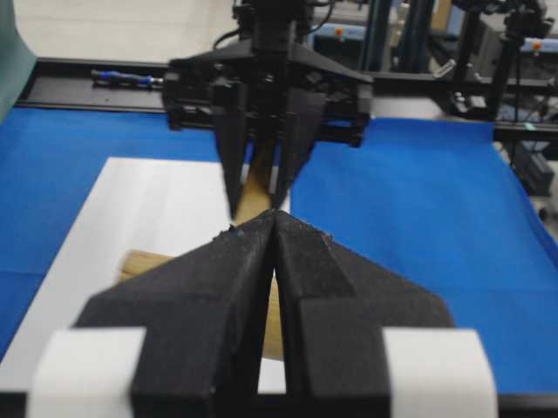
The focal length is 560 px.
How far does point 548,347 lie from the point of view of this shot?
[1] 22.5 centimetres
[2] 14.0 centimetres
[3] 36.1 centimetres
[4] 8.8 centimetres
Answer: [4]
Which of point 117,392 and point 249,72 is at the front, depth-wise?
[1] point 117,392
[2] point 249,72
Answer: [1]
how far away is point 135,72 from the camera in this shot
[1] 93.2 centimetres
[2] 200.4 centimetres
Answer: [1]
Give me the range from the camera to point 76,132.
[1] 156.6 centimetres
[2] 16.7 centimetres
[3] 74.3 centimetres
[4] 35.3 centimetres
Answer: [3]
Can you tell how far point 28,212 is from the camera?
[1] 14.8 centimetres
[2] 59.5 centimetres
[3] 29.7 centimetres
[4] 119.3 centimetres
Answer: [2]
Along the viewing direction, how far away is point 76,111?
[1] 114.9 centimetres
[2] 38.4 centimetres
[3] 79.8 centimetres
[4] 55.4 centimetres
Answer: [3]
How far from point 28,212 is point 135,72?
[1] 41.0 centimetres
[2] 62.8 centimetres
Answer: [1]
